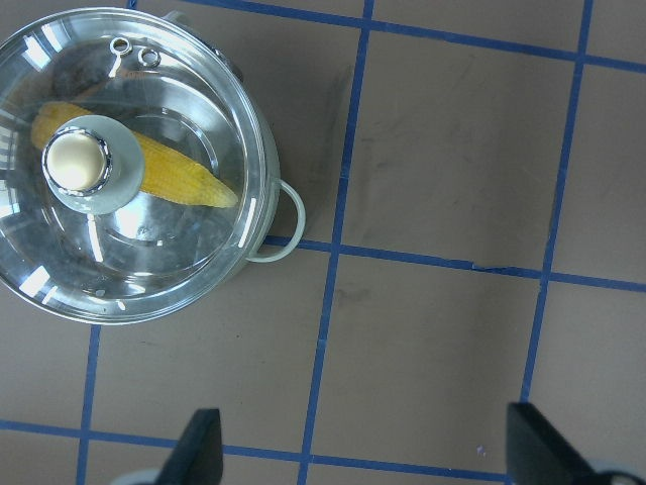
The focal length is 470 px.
Weighing the lid @ (193,254) against the spot at (126,397) for camera distance, the nearer is the lid @ (193,254).
Weighing the spot at (485,197) against the corn @ (177,175) for camera distance, the nearer is the corn @ (177,175).
Weighing the spot at (42,406) against the spot at (162,93) for camera distance, the nearer is the spot at (162,93).
Weighing the spot at (441,239) against the spot at (190,35) for camera distance, the nearer is the spot at (190,35).
By my estimate, the spot at (349,278) is 20.2 inches from the camera.
